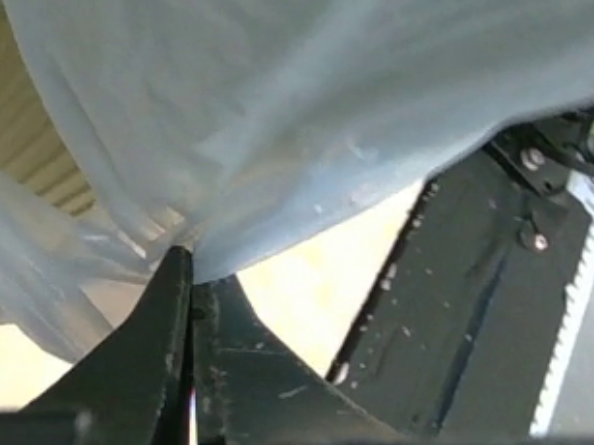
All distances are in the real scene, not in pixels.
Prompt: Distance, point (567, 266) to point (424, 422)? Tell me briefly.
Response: The 3D distance between point (567, 266) and point (424, 422) comes to 16.3 centimetres.

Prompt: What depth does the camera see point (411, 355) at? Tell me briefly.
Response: In camera coordinates, point (411, 355) has a depth of 43.9 centimetres.

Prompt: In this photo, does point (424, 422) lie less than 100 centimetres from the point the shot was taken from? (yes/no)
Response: Yes.

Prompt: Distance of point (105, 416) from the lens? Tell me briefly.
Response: The distance between the lens and point (105, 416) is 7.8 centimetres.

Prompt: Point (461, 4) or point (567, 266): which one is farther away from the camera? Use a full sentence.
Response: Between point (567, 266) and point (461, 4), the one that lies farther from the camera is point (567, 266).

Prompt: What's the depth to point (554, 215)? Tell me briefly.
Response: Point (554, 215) has a depth from the camera of 53.8 centimetres.

